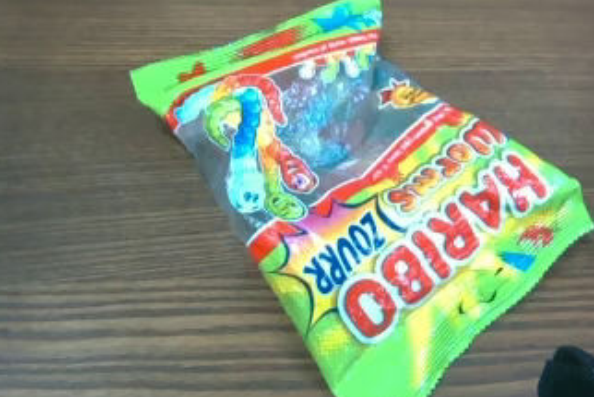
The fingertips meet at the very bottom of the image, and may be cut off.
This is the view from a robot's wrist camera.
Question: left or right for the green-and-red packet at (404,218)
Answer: Right.

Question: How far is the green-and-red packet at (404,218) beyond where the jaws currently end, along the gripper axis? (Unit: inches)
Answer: 5.3 inches.

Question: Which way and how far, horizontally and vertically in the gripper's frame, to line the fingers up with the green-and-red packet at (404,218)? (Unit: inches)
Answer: 2.5 inches to the right; 2.0 inches down.

